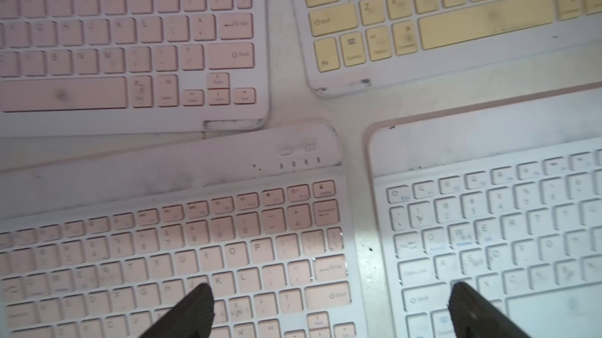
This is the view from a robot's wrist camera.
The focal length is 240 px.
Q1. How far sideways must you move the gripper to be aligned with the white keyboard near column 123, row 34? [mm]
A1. left by 130

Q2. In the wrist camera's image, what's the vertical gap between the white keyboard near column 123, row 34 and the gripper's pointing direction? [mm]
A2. up by 84

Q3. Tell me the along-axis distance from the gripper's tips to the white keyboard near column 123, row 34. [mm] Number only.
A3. 108

